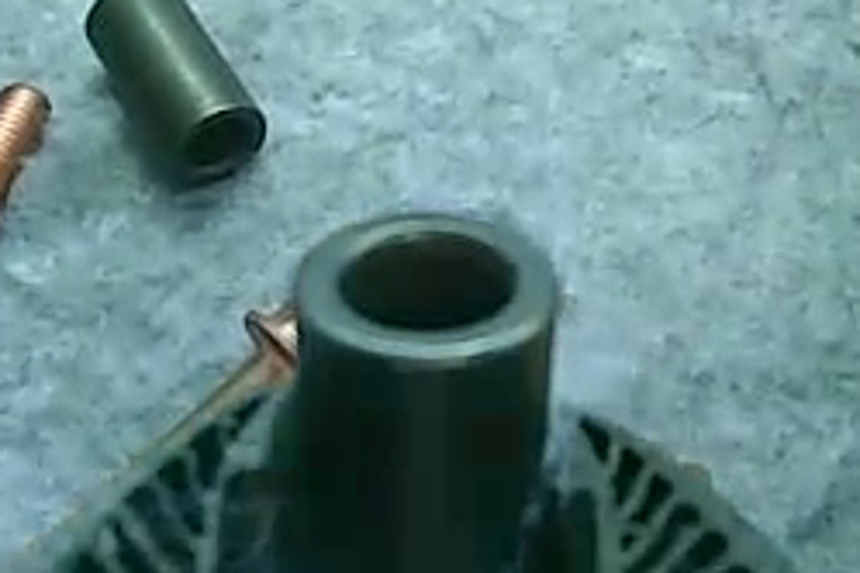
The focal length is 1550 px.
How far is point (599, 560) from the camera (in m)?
0.109
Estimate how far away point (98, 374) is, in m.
0.240
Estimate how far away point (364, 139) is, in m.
0.266
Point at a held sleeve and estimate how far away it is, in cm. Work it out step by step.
Position in the image: (419, 346)
Edge pixels: (269, 455), (538, 478)
Apparent size = sqrt((538 - 269)**2 + (478 - 455)**2) = 270 px
Real size ~ 2.0 cm
Depth = focal length * real size / apparent size = 1550 * 2.0 / 270 = 11.5 cm
